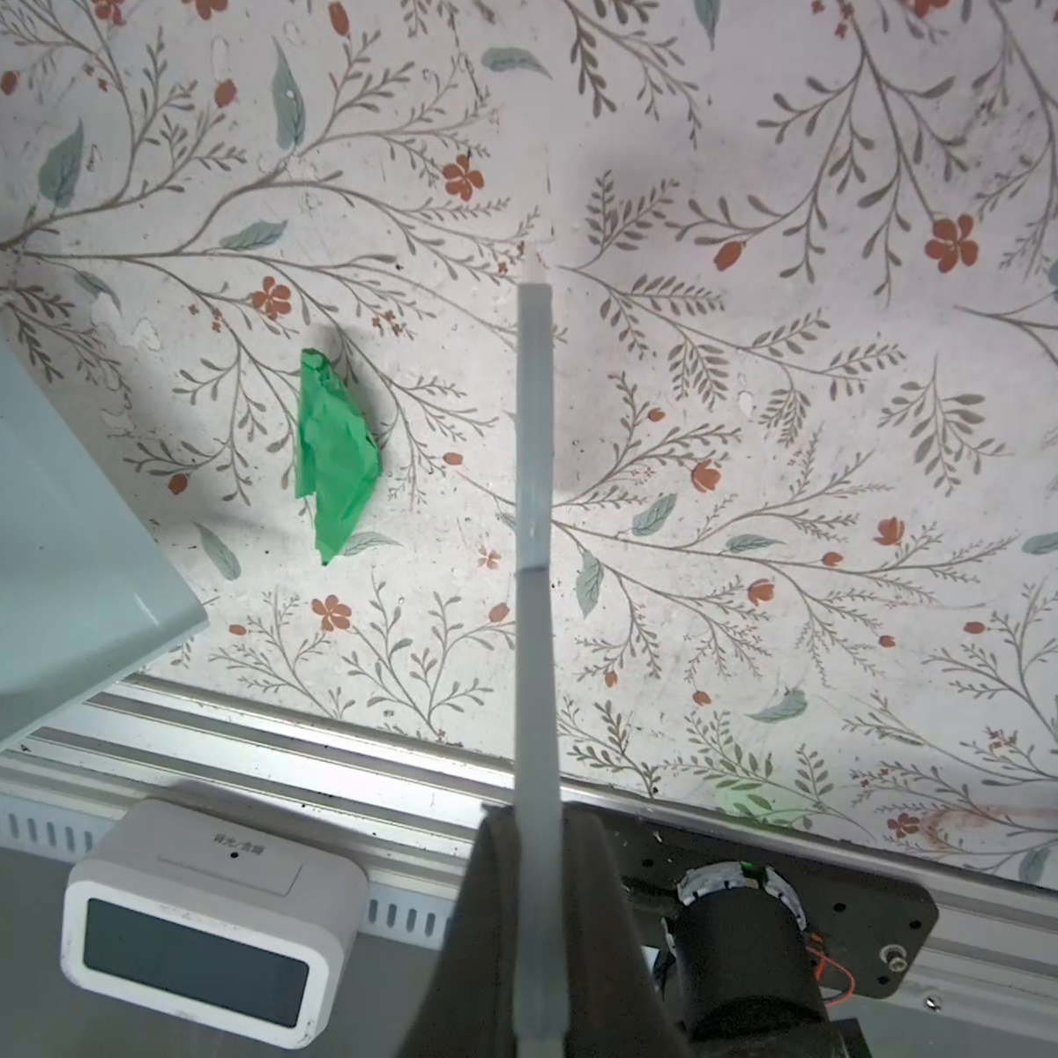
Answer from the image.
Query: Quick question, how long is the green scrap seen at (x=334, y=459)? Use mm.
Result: About 72 mm.
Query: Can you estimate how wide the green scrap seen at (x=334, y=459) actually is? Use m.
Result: I'd estimate 0.034 m.
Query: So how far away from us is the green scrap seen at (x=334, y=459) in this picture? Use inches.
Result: Approximately 9.6 in.
